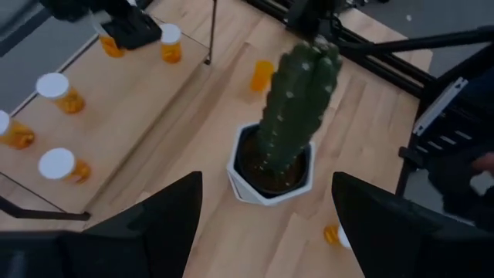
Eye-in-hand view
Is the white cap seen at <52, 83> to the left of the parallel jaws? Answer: yes
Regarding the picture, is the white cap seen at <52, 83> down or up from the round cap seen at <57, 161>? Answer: up
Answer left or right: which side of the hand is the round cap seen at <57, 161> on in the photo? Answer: left
